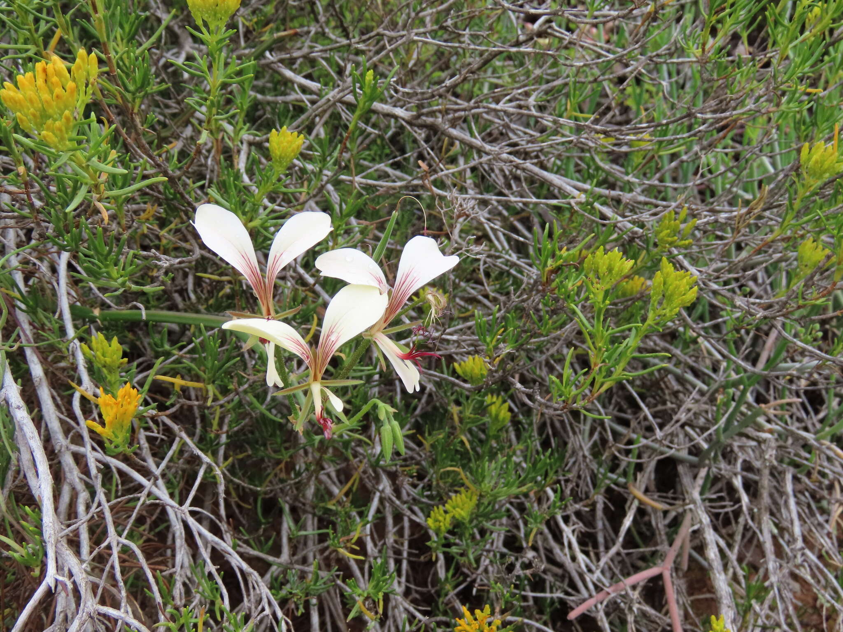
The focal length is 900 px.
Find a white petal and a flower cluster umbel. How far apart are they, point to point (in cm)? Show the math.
White petal: pixel (272, 334), depth: about 21.6 cm
Flower cluster umbel: pixel (340, 312), depth: about 22.7 cm
Offset across the image: about 1.6 cm
Depth offset = 22.7 - 21.6 = 1.1 cm
Distance = sqrt(offset across the image^2 + depth offset^2) = sqrt(1.6^2 + 1.1^2) = 1.9 cm
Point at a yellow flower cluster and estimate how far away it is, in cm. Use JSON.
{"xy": [116, 415], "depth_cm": 24.1}
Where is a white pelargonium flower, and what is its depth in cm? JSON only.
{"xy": [245, 259], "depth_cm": 23.7}
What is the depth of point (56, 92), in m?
0.211
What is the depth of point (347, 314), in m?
0.226
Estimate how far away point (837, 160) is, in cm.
28.7
